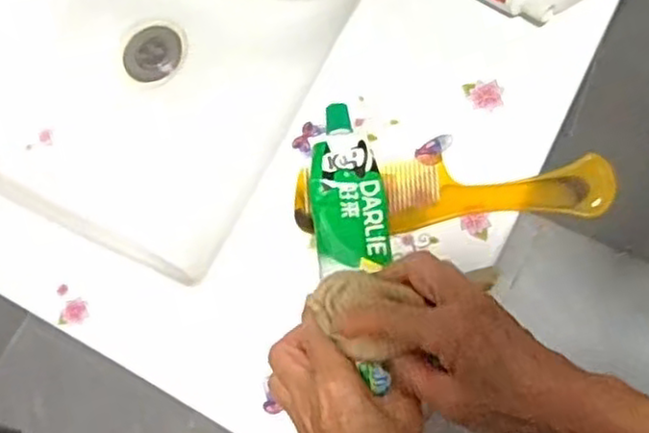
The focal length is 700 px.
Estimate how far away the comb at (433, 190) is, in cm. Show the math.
Edges: (293, 206), (617, 181)
Real size ~ 21.5 cm
Apparent size = sqrt((617 - 293)**2 + (206 - 181)**2) = 325 px
Depth = focal length * real size / apparent size = 700 * 21.5 / 325 = 46.3 cm
